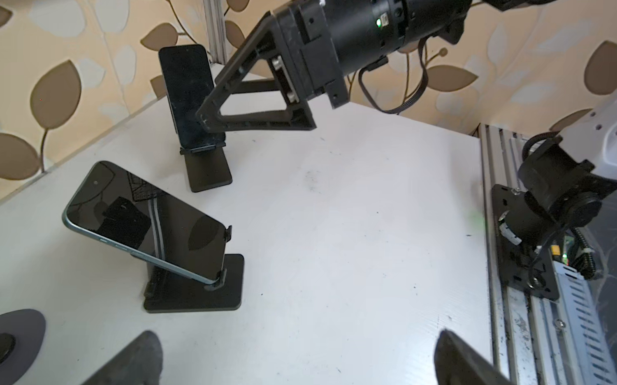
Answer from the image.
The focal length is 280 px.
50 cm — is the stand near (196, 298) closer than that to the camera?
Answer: yes
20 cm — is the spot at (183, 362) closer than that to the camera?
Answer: no
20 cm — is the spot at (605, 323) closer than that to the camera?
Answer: no
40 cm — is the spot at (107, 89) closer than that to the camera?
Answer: no
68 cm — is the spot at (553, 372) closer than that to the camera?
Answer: yes
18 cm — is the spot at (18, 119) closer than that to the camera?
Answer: no
